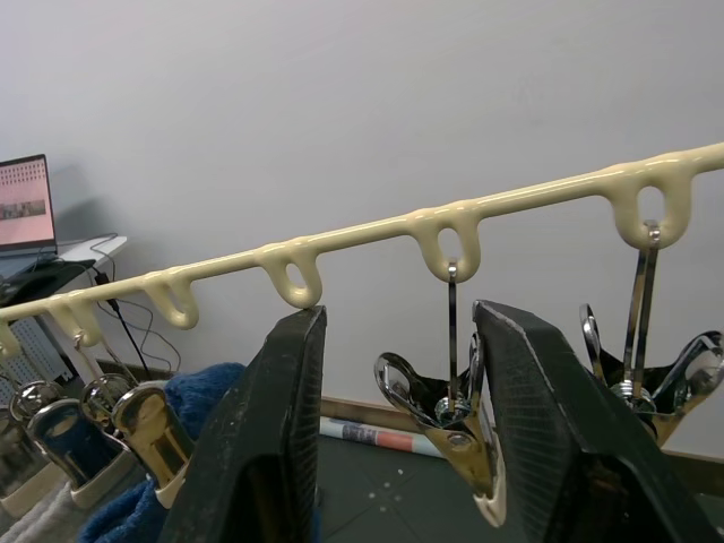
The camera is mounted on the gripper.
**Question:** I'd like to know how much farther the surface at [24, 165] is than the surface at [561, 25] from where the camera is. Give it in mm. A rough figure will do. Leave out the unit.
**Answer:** 427

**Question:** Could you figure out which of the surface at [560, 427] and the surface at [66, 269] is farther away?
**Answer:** surface at [66, 269]

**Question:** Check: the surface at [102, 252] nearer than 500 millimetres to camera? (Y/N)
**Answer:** N

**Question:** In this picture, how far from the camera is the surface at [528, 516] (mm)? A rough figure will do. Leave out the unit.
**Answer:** 73

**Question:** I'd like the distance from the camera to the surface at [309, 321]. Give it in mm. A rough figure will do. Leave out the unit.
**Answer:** 90

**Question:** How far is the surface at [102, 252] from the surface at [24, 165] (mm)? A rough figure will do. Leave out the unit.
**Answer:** 297

